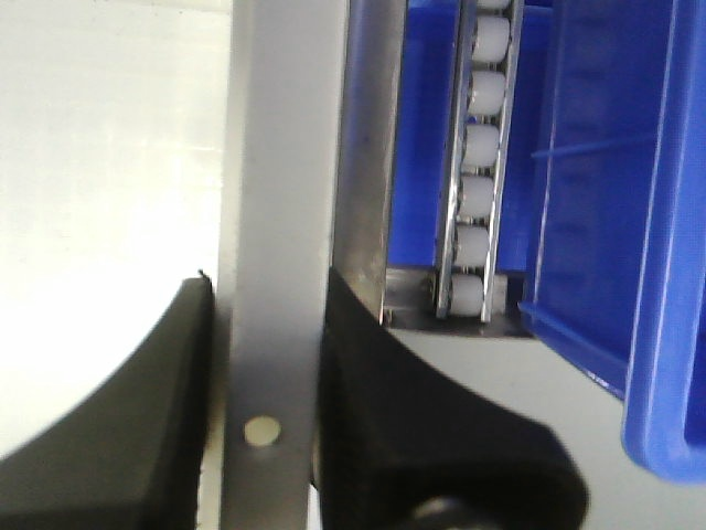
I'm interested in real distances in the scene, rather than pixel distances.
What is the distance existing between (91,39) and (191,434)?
0.838 feet

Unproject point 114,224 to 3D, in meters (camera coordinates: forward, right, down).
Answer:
(0.281, -0.123, -0.011)

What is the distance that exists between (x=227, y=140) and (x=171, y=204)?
0.662 ft

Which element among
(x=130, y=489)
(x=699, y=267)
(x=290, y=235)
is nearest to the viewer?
(x=130, y=489)

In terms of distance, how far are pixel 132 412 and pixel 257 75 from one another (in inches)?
2.05

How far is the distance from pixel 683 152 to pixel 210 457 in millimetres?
154

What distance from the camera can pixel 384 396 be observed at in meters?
0.069

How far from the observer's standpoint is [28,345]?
0.287 metres

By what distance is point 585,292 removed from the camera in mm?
279

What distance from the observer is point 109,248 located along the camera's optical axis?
0.899 ft

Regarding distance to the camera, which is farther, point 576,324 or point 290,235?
point 576,324

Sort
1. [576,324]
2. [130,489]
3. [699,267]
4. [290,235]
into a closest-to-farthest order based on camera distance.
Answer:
[130,489] → [290,235] → [699,267] → [576,324]

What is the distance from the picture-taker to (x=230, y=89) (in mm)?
101

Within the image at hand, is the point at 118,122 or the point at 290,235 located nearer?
the point at 290,235

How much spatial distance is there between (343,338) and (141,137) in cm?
23.2

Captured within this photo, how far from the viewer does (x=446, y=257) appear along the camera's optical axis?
1.205 ft

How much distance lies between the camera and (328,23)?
90 mm

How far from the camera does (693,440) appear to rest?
0.176 m

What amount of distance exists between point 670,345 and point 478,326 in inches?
8.25

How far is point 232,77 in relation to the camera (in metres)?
0.099

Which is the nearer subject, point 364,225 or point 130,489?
point 130,489

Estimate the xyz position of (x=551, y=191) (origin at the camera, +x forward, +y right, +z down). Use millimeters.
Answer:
(326, 118, -33)

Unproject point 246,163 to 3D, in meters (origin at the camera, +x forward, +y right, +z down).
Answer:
(0.088, -0.017, -0.013)
